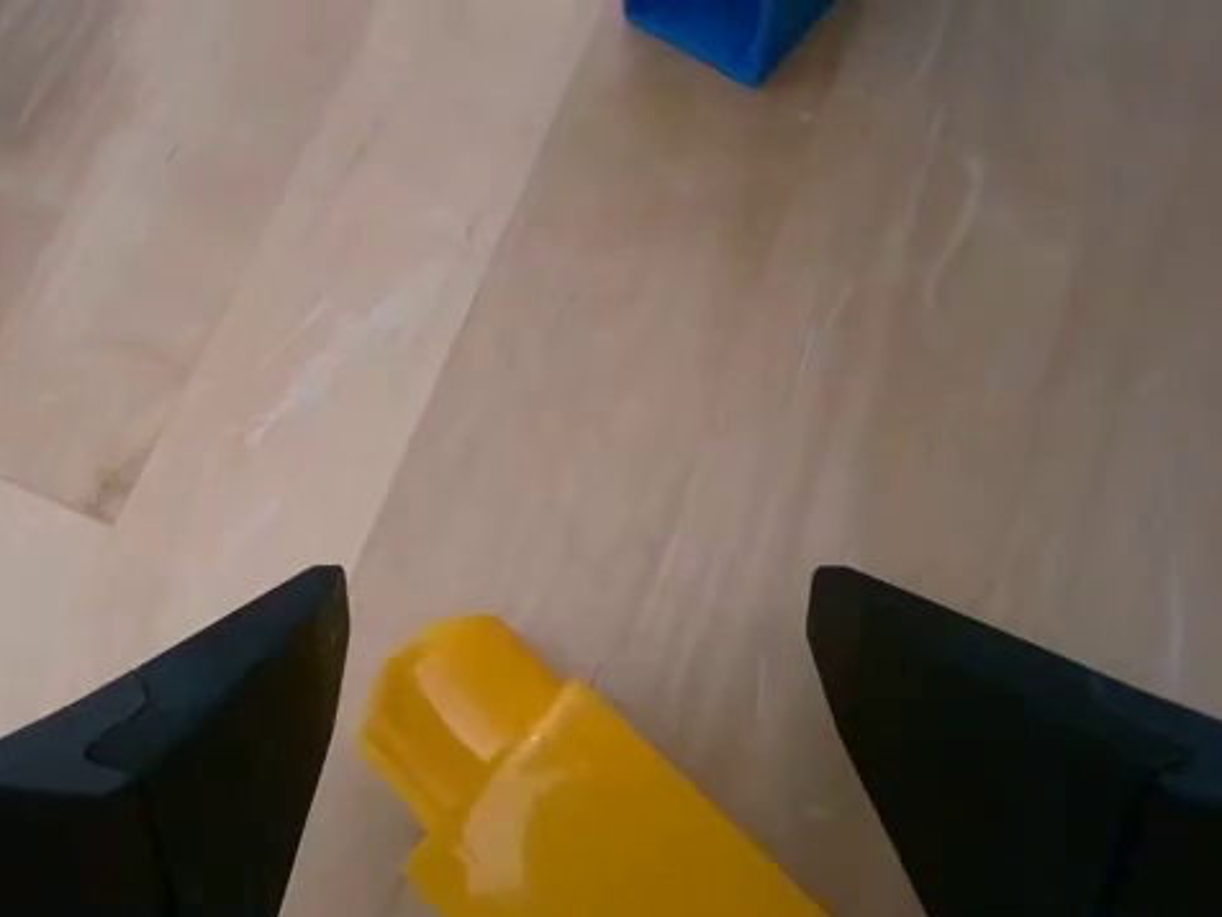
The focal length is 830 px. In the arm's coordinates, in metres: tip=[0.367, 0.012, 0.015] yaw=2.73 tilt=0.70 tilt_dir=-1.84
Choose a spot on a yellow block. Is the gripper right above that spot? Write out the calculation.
Yellow block: pixel (578, 836)
Where the gripper would land: (580, 641)
Gap right in the picture ≈ 0.000 m
Gap up in the picture ≈ -0.027 m
Picture right, in the arm's axes = (cos(yaw), sin(yaw)) = (cos(2.73), sin(2.73)) = (-0.916, 0.400)
Picture up, in the arm's axes = (-sin(yaw), cos(yaw)) = (-0.400, -0.916)
Move = gap right * picture right + gap up * picture up = 0.000 * (-0.916, 0.400) + (-0.027) * (-0.400, -0.916) = (0.011, 0.025) m
New position = tip + move = (0.367, 0.012) + (0.011, 0.025) = (0.378, 0.037) m
Length of the move = sqrt(0.011^2 + 0.025^2) = 0.027 m
Lined up (within 0.02 m)? 0.027 >= 0.02, so no
